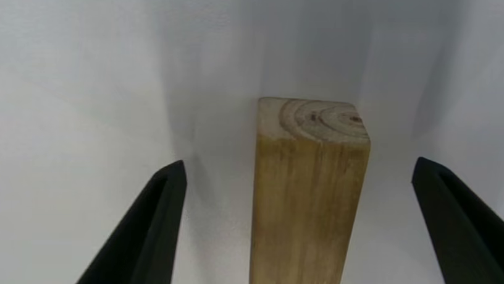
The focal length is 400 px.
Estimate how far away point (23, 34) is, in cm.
11.2
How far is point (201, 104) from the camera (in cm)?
12.5
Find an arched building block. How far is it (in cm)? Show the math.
Pixel: (307, 204)
Endpoints: (253, 198), (357, 204)
Size in the image = √((357 − 253)² + (204 − 198)²) = 104 px
Physical size ≈ 2.7 cm
Distance = focal length × physical size / size in the image = 400 × 2.7 / 104 = 10.4 cm
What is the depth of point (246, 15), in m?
0.11
